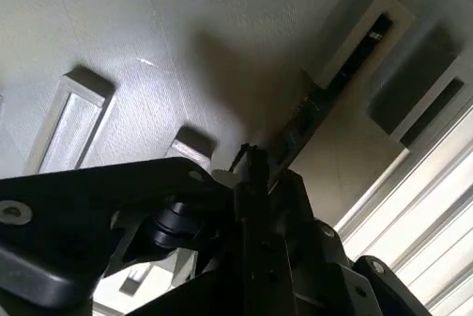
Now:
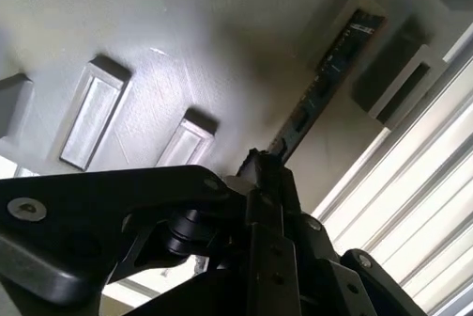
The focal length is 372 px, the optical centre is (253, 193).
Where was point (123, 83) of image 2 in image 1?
[105, 99]
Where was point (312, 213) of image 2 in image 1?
hidden
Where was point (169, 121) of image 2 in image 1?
[159, 141]
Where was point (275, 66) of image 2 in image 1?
[281, 79]
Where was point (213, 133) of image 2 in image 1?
[209, 155]
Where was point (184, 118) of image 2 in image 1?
[176, 138]
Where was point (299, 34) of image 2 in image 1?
[310, 42]
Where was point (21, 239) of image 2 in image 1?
on the gripper
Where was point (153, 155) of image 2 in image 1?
hidden
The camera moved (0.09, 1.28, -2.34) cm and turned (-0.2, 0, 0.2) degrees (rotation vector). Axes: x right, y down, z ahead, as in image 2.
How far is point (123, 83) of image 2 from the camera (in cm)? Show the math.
Match in image 1: (105, 99)
Lens distortion: small
Without the rotation = (105, 99) rotated by (0.2, 0, -0.2) degrees = (105, 98)
Shift in x = 105 - 123 = -18 px
Pixels from centre = 105 - 253 = -148 px
Depth = (focal length * move right - pixels from centre * move ahead) / shift = (372 * 0.09 - (-148) * (-2.34)) / (-18) = (33.48 - 346.32) / (-18) = -312.84 / (-18) = 17.4 cm
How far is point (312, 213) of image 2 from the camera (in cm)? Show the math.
Match in image 1: hidden, so can't triangulate
Estimated depth ~ 22.4 cm
